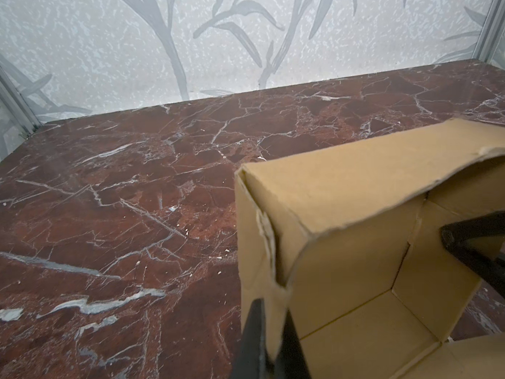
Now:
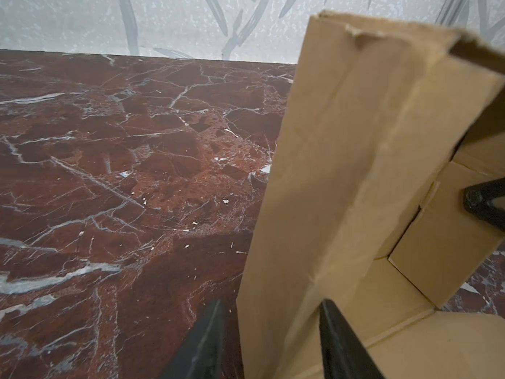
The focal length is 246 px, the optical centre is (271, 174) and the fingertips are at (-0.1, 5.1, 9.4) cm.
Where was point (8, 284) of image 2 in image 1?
[87, 305]
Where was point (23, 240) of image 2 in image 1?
[98, 269]
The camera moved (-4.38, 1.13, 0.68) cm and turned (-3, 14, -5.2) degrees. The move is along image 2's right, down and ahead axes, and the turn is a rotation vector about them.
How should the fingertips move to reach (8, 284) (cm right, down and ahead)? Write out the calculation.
Same point in image 1: (87, 305)
Lens distortion: small
Corrected for the turn = (87, 305) rotated by (3, -14, 5.2) degrees = (-37, 297)
Parallax in x = -37 - 8 = -45 px
Pixels from centre = -37 - 271 = -308 px
Depth = (focal length * move right - pixels from centre * move ahead) / parallax = (246 * (-4.38) - (-308) * 0.68) / (-45) = (-1077.48 - (-209.44)) / (-45) = -868.04 / (-45) = 19.3 cm
Right of the camera ~ -20.8 cm
Down from the camera ~ 8.1 cm
Offset = (right, down, depth) - fingertips = (-20.8, 8.1, 19.3) - (-0.1, 5.1, 9.4) = (-20.7, 3.0, 9.9) cm
Between the fingers? no
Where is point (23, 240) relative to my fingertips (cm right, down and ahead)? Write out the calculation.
Same point in image 1: (98, 269)
Lens distortion: small
Corrected for the turn = (98, 269) rotated by (3, -14, 5.2) degrees = (-18, 253)
Parallax in x = -18 - 23 = -41 px
Pixels from centre = -18 - 271 = -289 px
Depth = (focal length * move right - pixels from centre * move ahead) / parallax = (246 * (-4.38) - (-289) * 0.68) / (-41) = (-1077.48 - (-196.52)) / (-41) = -880.96 / (-41) = 21.5 cm
Right of the camera ~ -21.8 cm
Down from the camera ~ 5.4 cm
Offset = (right, down, depth) - fingertips = (-21.8, 5.4, 21.5) - (-0.1, 5.1, 9.4) = (-21.7, 0.3, 12.1) cm
Between the fingers? no
